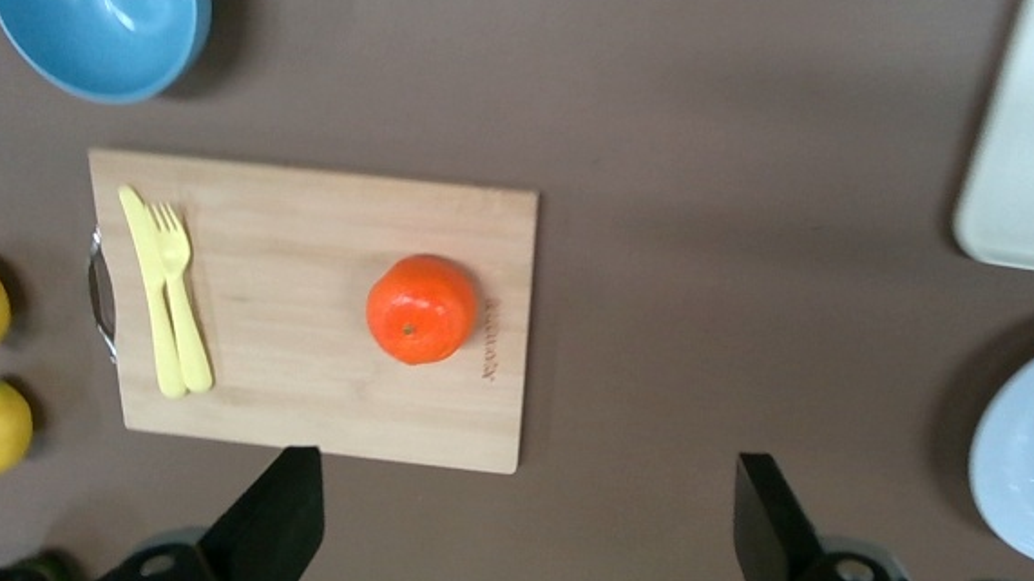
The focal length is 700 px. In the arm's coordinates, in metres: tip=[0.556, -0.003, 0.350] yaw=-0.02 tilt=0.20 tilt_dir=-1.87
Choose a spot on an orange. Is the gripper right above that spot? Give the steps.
Orange: pixel (426, 301)
Spot straight below the gripper: (586, 177)
Offset right in the image ≈ -0.106 m
Offset up in the image ≈ -0.070 m
Image right, in the arm's axes = (cos(yaw), sin(yaw)) = (cos(-0.02), sin(-0.02)) = (1.000, -0.020)
Image up, in the arm's axes = (-sin(yaw), cos(yaw)) = (0.020, 1.000)
Move = offset right × image right + offset up × image up = -0.106 × (1.000, -0.020) + (-0.070) × (0.020, 1.000) = (-0.107, -0.068) m
Goal = tip + move = (0.556, -0.003) + (-0.107, -0.068) = (0.449, -0.071) m
Distance to move = √((-0.107)² + (-0.068)²) = 0.127 m
Lined up (within 0.02 m)? 0.127 ≥ 0.02, so no
